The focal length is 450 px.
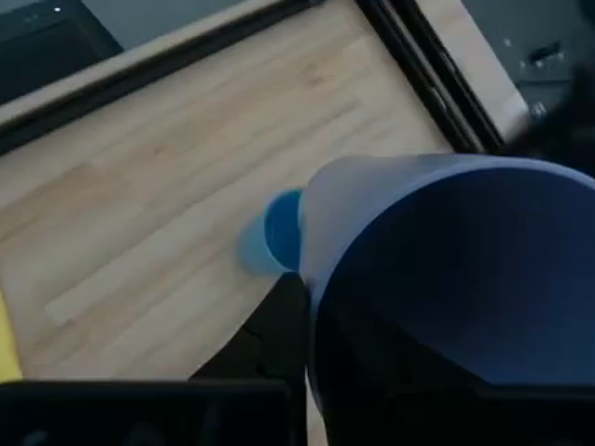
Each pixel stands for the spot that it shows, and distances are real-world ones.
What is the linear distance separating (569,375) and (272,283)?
37.0 centimetres

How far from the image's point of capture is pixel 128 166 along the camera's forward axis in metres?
0.429

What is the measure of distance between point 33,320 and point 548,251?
0.390m

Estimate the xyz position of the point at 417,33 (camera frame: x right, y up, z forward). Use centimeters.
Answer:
(16.6, 26.5, 63.1)

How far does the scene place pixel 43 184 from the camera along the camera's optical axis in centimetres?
39.1

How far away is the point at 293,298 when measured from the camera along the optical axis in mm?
88

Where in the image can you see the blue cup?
(279, 231)

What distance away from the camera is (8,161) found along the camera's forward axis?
0.382 metres

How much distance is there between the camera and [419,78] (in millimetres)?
612

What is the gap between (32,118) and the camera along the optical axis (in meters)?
0.385

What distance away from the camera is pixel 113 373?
15.30 inches

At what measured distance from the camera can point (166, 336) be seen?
0.415 m

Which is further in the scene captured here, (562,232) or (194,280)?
(194,280)

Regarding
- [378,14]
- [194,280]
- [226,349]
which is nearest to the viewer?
[226,349]

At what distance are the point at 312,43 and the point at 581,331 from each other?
51.0cm

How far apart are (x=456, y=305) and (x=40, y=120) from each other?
38.8cm

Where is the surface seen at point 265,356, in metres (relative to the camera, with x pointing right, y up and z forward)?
(-0.005, -0.020, 0.065)

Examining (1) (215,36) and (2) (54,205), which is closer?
(2) (54,205)
